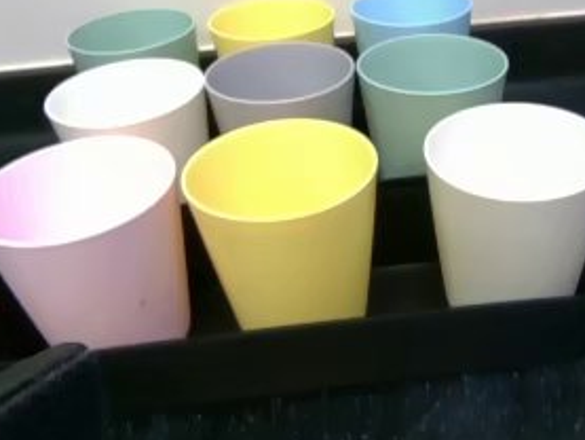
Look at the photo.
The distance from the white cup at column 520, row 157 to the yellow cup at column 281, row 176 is 103 mm.
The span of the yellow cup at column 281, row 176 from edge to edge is 64 mm.
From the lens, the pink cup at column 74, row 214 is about 280 mm away.
